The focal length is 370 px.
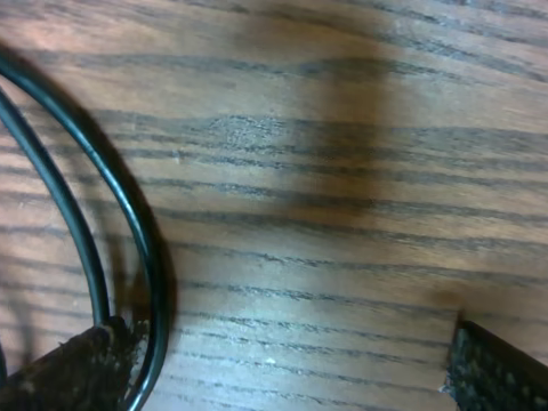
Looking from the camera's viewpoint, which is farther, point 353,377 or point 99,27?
point 353,377

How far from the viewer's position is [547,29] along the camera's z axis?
0.069 meters

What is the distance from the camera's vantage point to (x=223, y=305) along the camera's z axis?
99 millimetres

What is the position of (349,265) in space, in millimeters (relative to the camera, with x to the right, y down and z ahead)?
(19, 15, 91)

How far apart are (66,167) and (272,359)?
2.85 inches

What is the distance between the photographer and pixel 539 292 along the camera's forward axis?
0.087 metres

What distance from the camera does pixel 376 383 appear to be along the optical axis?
0.331 feet

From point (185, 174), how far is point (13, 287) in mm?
61

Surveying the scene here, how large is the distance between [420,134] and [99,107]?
7.2cm

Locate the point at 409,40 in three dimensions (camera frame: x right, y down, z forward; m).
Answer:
(0.028, -0.034, 0.073)

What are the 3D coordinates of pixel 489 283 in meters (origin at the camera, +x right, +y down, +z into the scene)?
(0.053, 0.019, 0.087)

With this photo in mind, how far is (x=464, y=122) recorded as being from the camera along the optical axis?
0.252 ft

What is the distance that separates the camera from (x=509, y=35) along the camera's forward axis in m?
0.071

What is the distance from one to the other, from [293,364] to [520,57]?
9.2cm

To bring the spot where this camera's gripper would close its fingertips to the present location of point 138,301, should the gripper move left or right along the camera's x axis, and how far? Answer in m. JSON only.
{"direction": "left", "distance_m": 0.042}

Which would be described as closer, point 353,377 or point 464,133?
point 464,133

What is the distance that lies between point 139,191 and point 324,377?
70mm

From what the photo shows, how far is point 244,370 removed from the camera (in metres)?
0.105

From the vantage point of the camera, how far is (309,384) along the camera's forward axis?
104 mm

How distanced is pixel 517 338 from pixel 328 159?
6.8 centimetres

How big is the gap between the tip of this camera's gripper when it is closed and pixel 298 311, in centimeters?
0.7

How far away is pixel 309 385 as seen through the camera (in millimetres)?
104

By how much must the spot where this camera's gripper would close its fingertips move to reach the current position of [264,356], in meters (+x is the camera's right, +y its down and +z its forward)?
(-0.008, 0.007, 0.008)
